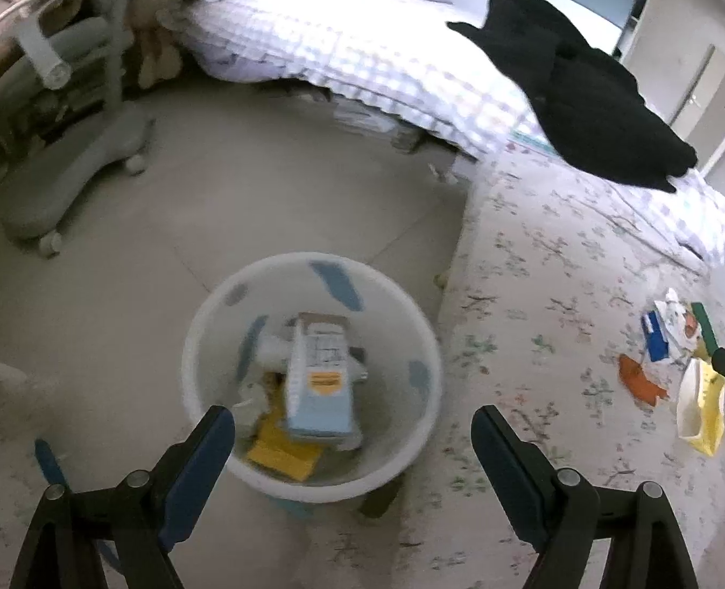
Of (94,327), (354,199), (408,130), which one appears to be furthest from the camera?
(408,130)

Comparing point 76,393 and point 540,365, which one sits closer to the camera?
point 540,365

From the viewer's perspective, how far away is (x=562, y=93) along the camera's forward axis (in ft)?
1.233

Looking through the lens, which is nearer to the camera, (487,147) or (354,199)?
(487,147)

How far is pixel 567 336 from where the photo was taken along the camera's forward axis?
0.808 ft

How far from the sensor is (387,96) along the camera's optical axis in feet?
1.862

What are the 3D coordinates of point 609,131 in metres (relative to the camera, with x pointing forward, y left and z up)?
(0.335, -0.355, 0.245)

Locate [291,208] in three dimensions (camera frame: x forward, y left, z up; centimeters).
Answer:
(69.1, 15.3, 18.9)

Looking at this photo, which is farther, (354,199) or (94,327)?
(354,199)

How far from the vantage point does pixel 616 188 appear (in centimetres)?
35.6

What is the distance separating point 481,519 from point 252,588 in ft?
1.279

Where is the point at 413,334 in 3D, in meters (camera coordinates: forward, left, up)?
(0.250, -0.039, -0.031)

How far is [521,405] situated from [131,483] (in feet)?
0.757

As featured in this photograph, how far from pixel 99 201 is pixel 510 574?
1004 millimetres

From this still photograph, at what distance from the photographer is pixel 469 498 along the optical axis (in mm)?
169

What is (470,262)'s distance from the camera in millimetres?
306

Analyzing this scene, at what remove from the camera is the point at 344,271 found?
0.860 ft

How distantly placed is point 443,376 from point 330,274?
0.120 metres

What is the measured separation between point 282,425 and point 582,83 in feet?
2.016

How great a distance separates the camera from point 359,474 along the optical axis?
194 millimetres

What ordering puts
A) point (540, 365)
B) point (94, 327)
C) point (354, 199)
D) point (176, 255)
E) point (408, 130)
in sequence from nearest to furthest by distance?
point (540, 365) < point (94, 327) < point (176, 255) < point (354, 199) < point (408, 130)

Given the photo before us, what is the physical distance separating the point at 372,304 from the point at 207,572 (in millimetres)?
451

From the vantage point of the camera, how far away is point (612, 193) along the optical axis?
357 millimetres
